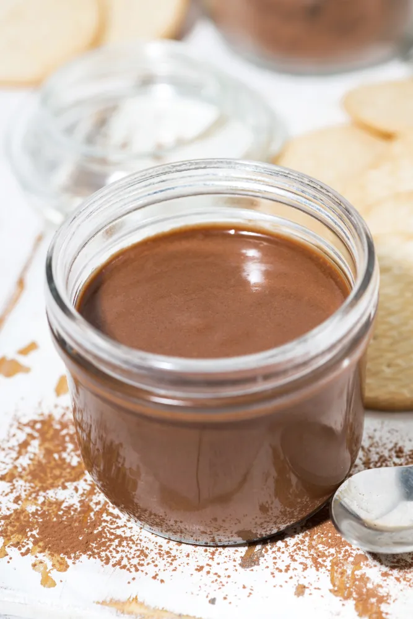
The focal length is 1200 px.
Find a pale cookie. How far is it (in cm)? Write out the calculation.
Location: (332, 153)
Edges: (278, 158), (387, 147)
Span in pixels = √((387 − 278)² + (158 − 147)²) = 110 px
True span ≈ 4.0 cm
Depth = focal length × true span / span in pixels = 1200 × 4.0 / 110 = 43.6 cm
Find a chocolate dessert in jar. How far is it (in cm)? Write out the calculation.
Location: (213, 345)
Edges: (207, 160), (226, 543)
Span in pixels = √((226 − 207)² + (543 − 160)²) = 383 px
True span ≈ 9.7 cm
Depth = focal length × true span / span in pixels = 1200 × 9.7 / 383 = 30.4 cm
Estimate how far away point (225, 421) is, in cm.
27.8
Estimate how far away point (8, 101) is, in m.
0.51
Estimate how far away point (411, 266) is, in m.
0.37
